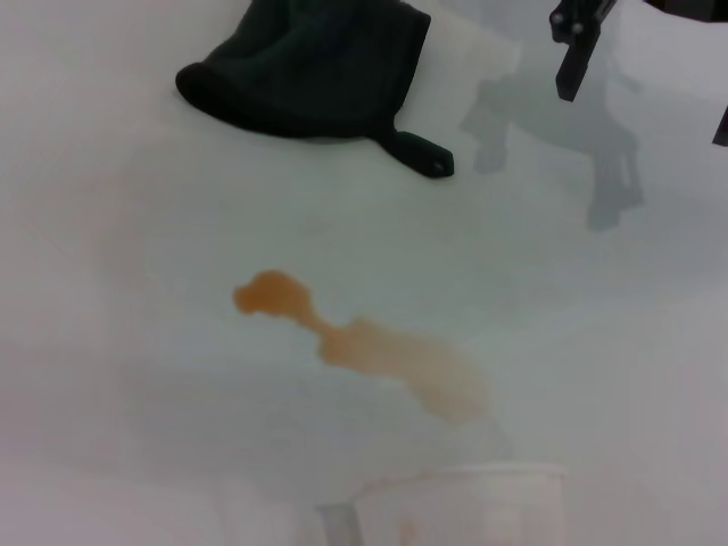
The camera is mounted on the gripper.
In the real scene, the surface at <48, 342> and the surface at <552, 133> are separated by 280 millimeters, point to point.
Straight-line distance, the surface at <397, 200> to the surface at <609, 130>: 136 millimeters.
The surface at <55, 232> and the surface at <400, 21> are 220 millimeters apart.
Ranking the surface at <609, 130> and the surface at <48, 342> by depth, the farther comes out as the surface at <609, 130>.
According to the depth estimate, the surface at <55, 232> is 325 millimeters from the camera.
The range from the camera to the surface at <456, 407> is 299 millimeters.
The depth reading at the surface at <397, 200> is 355 millimeters.
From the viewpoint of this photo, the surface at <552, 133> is 391 millimeters away.
